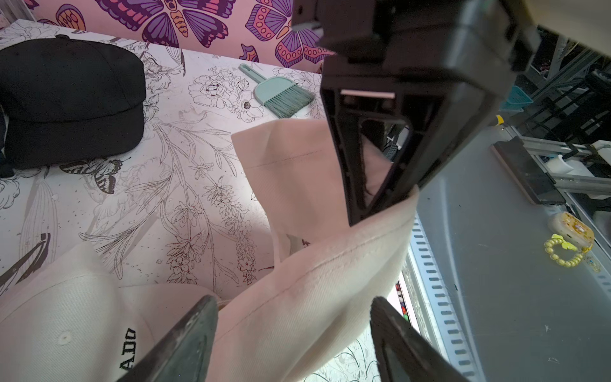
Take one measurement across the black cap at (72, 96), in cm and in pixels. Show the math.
True size ≈ 19.7 cm
Edges: (67, 36), (79, 159)
Apparent size = √((79 − 67)² + (159 − 36)²) = 124 px
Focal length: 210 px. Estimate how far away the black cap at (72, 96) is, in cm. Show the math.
Distance from the camera = focal length × true size / apparent size = 210 × 19.7 / 124 = 33.4 cm
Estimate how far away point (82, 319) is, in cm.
16.2
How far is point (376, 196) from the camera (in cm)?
10.6
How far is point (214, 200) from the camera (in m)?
0.340
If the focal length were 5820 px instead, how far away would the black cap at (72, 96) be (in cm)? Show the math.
Distance from the camera = focal length × true size / apparent size = 5820 × 19.7 / 124 = 924.6 cm
